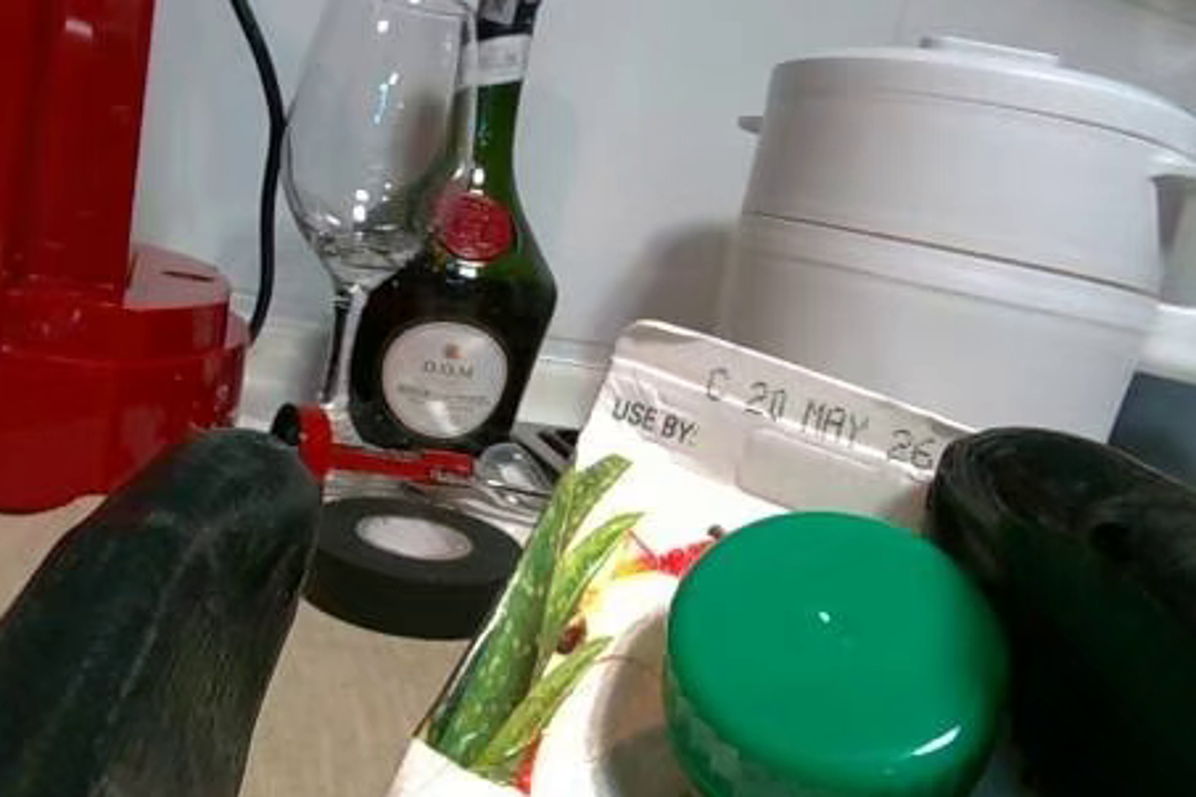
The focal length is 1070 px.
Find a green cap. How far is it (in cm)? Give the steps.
Position in the image: (832, 650)
Endpoints: (667, 670), (998, 703)
Apparent span = √((998 − 667)² + (703 − 670)²) = 333 px
True span ≈ 2.3 cm
Depth = focal length × true span / apparent span = 1070 × 2.3 / 333 = 7.4 cm
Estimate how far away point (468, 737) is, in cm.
8.7
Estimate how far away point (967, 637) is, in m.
0.079
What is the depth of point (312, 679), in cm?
26.9
